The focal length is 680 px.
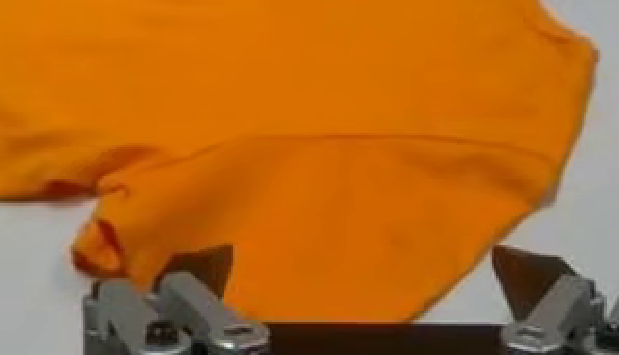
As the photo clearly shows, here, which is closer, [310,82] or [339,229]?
[339,229]

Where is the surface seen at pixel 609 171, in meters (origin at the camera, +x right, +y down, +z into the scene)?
(0.132, -0.003, 0.296)

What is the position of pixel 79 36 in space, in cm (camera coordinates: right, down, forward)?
(-14.0, -8.7, 41.2)

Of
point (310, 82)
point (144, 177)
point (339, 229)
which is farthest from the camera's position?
point (310, 82)

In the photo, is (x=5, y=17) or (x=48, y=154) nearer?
(x=48, y=154)

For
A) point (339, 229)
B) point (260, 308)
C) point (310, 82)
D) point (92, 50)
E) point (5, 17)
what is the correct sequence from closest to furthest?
point (260, 308) → point (339, 229) → point (310, 82) → point (92, 50) → point (5, 17)

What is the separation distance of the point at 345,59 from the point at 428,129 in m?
0.082

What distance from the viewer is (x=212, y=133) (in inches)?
12.94

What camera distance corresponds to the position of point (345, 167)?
30.4 cm

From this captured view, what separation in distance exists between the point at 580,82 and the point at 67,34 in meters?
0.301

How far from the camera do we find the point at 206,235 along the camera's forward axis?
0.915 ft

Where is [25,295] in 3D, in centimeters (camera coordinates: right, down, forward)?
(-10.4, 4.3, 25.8)

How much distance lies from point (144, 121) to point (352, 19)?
0.496 feet

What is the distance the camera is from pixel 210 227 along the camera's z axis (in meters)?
0.281

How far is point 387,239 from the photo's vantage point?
26.9 centimetres

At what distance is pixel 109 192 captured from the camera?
29.7cm

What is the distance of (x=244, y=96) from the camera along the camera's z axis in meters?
0.353

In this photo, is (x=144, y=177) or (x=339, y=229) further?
(x=144, y=177)

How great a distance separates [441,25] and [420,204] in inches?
6.37

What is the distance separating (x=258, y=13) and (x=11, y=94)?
0.155m

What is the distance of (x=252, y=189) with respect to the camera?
11.66 inches

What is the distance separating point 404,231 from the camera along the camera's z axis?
0.891 ft

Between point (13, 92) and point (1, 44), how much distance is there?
6.3 centimetres
